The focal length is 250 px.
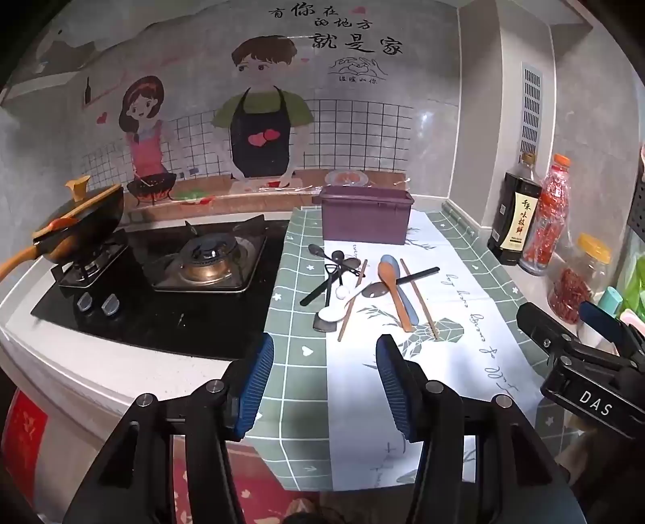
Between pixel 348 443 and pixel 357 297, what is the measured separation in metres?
0.229

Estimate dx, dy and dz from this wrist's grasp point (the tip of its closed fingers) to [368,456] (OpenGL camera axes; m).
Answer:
(0.045, -0.148, -0.063)

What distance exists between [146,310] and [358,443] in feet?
1.255

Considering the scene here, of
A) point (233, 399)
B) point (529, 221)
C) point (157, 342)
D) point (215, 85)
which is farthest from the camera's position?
point (215, 85)

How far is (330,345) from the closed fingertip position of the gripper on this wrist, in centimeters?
19.2

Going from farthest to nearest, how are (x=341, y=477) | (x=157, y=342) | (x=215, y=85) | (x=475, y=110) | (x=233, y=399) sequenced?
1. (x=215, y=85)
2. (x=475, y=110)
3. (x=157, y=342)
4. (x=341, y=477)
5. (x=233, y=399)

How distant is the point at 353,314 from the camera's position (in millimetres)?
360

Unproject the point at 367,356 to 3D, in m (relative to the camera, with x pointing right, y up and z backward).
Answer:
(0.055, -0.105, -0.298)

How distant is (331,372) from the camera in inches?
10.99

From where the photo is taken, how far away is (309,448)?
203 mm

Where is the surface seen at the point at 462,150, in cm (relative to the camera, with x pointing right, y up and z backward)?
(38.3, 33.4, -54.3)

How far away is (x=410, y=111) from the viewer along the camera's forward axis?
52.3cm

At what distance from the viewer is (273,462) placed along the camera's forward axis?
8.09 inches

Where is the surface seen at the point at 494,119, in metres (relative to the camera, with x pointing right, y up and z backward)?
(0.382, 0.341, -0.375)

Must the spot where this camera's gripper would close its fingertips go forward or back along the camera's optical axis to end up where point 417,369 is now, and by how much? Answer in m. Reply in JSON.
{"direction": "back", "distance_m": 0.043}

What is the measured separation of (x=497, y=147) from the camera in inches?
15.48

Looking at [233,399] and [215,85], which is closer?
[233,399]

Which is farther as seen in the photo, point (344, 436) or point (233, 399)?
point (344, 436)

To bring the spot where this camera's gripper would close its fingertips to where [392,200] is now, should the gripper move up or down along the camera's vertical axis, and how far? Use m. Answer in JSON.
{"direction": "up", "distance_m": 0.178}

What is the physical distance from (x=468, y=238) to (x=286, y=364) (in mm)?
507

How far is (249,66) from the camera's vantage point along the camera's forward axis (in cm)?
44.8

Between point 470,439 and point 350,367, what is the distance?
0.171 m

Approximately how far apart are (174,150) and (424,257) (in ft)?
2.397

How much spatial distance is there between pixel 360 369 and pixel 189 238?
50.7 centimetres

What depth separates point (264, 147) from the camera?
0.589m

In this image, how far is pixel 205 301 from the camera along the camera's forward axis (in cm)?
36.9
